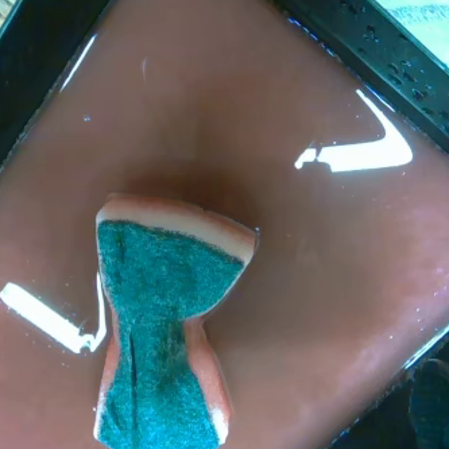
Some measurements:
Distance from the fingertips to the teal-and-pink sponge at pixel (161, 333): 5.6 centimeters.
